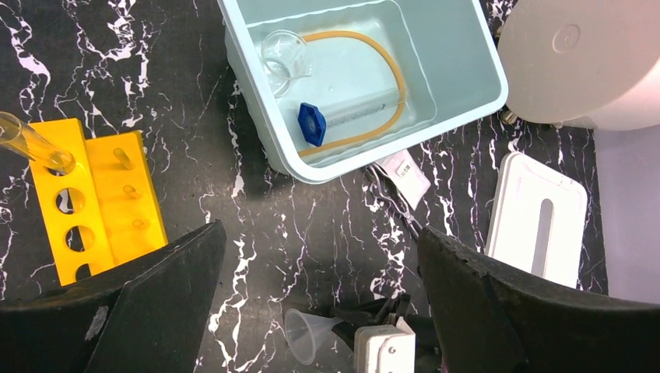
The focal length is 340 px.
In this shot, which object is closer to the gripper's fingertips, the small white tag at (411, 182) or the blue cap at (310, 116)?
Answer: the blue cap
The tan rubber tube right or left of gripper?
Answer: right
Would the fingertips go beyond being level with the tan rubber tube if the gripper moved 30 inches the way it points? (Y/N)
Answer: Y
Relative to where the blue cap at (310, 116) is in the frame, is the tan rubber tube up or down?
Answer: up
